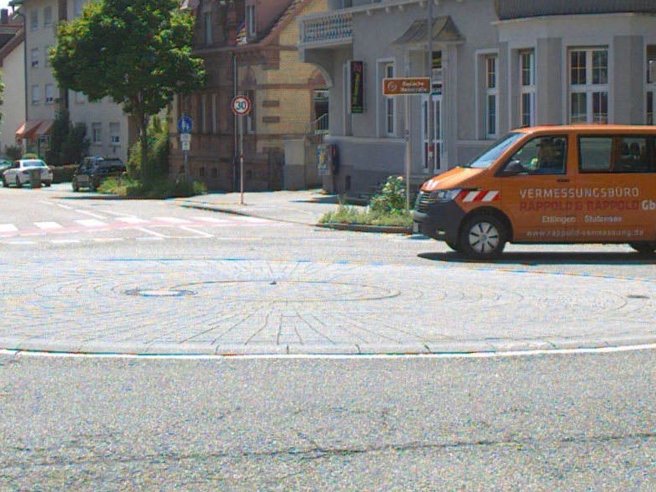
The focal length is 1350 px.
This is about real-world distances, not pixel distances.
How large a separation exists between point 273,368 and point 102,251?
41.4ft

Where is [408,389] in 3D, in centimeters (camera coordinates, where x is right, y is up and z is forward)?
(48, -81, 808)

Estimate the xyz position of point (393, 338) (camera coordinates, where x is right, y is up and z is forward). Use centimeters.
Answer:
(47, -63, 980)

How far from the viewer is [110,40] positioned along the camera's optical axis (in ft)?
178

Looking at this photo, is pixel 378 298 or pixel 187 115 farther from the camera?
pixel 187 115

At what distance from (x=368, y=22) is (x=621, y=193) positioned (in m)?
22.6

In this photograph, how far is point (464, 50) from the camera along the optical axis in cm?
3706

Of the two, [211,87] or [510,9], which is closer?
[510,9]

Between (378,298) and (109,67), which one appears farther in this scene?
(109,67)

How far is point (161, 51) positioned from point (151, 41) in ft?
1.80

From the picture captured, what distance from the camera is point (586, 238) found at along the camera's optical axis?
2022 centimetres

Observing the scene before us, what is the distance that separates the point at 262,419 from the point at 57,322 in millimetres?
4073

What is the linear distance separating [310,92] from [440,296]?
40.1m

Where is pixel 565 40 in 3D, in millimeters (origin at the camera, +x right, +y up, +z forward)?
(5733, 4728, 32363)

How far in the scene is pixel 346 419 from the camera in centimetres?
737

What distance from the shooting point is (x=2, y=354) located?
9.34 m

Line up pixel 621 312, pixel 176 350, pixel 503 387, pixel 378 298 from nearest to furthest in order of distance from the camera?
pixel 503 387
pixel 176 350
pixel 621 312
pixel 378 298

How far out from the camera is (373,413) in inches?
294

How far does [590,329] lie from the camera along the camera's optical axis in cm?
1052

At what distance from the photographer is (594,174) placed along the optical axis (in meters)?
20.2

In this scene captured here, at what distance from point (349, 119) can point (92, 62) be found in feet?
44.3

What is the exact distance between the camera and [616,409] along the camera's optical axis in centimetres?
774

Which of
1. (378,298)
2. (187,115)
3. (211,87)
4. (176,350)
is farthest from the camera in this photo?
(211,87)
